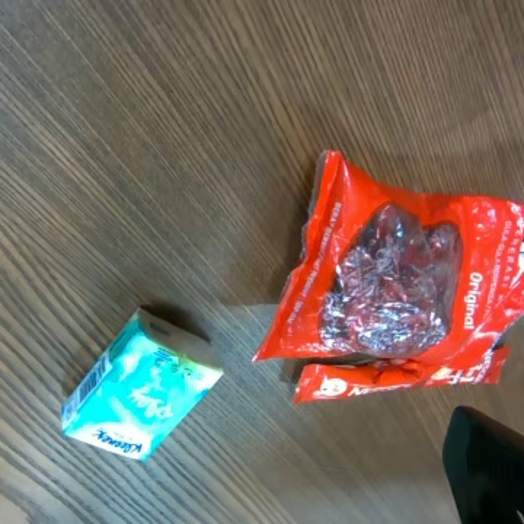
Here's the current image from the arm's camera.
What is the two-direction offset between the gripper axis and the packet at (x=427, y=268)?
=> 0.105m to the right / 0.030m down.
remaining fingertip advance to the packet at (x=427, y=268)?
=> 0.132m.
